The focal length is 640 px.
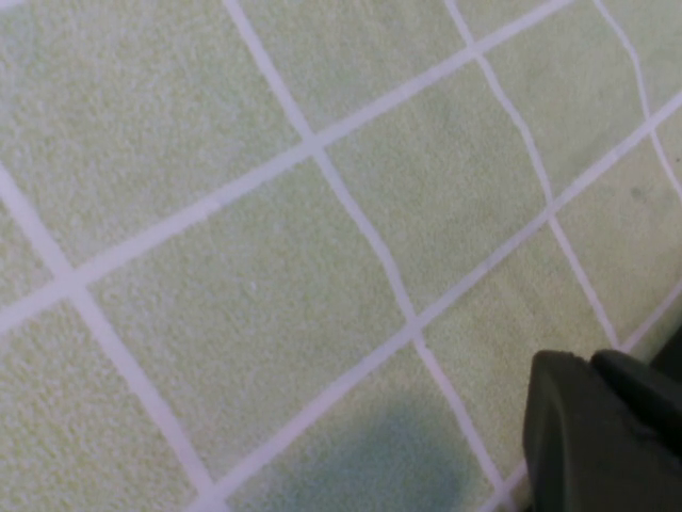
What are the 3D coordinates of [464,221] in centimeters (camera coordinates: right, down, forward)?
(2.6, -0.9, 13.1)

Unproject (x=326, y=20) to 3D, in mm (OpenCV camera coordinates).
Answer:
(-2, -46, 121)

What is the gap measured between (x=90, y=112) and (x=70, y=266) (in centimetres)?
2.3

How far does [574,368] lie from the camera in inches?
4.04

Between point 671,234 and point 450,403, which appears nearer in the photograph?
point 450,403

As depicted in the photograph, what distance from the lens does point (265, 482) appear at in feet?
0.34

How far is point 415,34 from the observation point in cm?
13.1

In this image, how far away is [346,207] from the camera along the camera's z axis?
0.12 metres

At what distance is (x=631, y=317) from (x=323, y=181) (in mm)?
90

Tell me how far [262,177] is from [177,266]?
2.2cm

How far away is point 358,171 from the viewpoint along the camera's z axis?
119mm

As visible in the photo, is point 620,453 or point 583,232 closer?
point 620,453

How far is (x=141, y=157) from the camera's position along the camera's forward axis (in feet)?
0.33

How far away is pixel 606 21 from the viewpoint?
163mm

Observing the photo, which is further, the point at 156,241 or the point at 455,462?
the point at 455,462

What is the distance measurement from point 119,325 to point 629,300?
0.12m

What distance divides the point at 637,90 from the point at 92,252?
14.1 centimetres

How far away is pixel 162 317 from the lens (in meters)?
0.10

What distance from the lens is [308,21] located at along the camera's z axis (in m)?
0.12

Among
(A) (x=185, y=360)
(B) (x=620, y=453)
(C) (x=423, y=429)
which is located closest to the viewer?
(B) (x=620, y=453)

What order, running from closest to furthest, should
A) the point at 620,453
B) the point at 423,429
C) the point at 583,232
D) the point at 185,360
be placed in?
1. the point at 620,453
2. the point at 185,360
3. the point at 423,429
4. the point at 583,232

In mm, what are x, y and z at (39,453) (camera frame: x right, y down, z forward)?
(-40, 26, 88)
